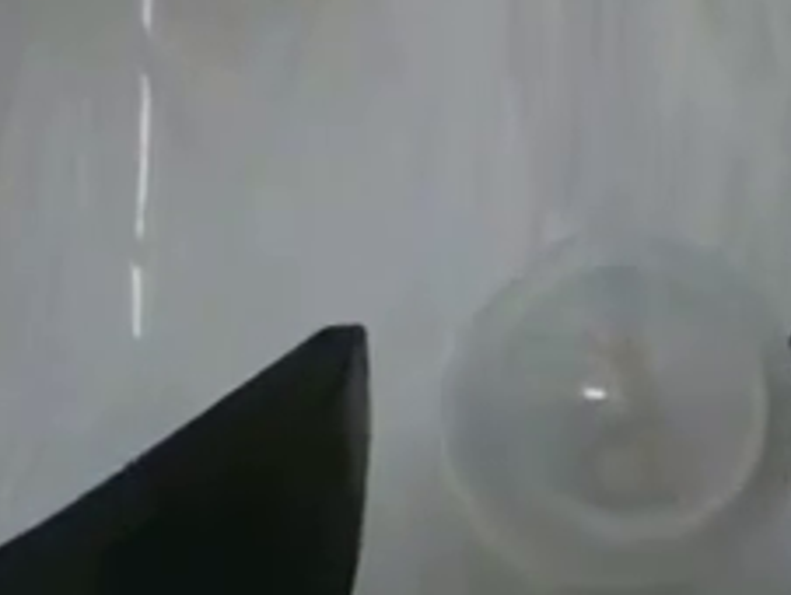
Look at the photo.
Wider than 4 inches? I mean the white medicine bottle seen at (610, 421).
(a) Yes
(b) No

b

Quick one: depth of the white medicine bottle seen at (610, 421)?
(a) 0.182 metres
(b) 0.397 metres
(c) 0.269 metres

a

